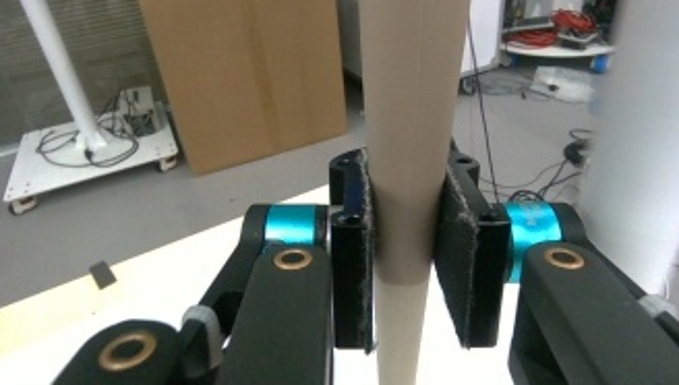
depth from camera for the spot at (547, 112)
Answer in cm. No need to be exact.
223 centimeters
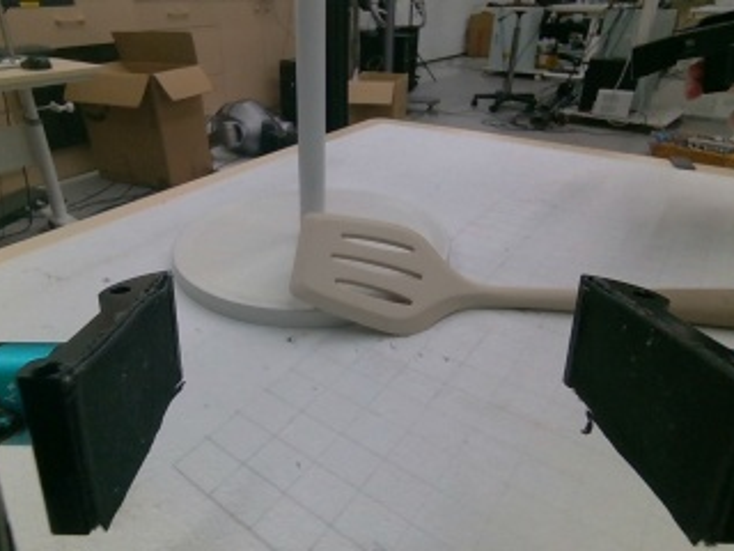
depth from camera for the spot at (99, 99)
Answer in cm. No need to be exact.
206 centimeters
